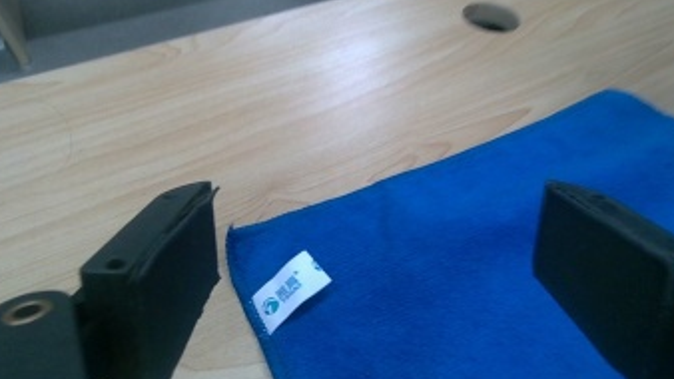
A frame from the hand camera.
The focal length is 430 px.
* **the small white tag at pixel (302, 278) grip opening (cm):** 1.6
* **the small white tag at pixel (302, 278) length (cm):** 3.4
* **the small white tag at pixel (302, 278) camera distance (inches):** 7.7
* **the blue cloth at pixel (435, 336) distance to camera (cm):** 19.1
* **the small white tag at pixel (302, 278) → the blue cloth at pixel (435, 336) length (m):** 0.064
